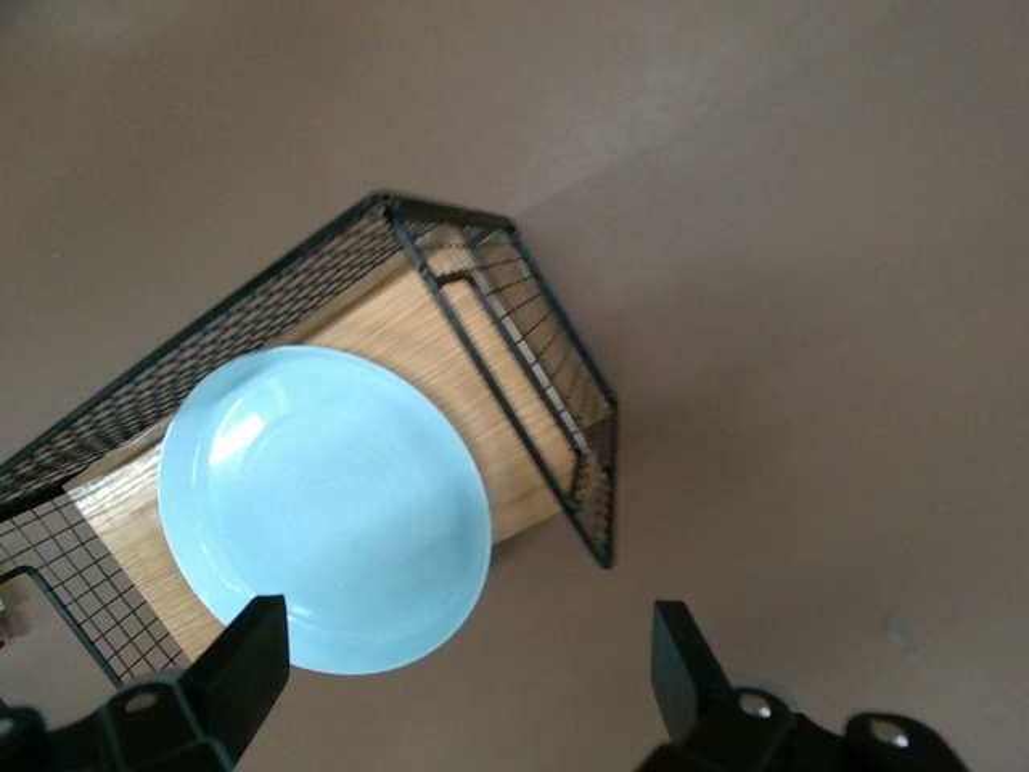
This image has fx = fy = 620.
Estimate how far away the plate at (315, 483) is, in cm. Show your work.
True span ~ 18.4 cm
Edge pixels: (174, 418), (477, 597)
Span in pixels = sqrt((477 - 174)**2 + (597 - 418)**2) = 352 px
Distance from the camera = focal length * true span / span in pixels = 620 * 18.4 / 352 = 32.4 cm
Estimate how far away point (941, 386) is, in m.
0.43
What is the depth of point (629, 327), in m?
0.45
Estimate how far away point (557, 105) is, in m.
0.42
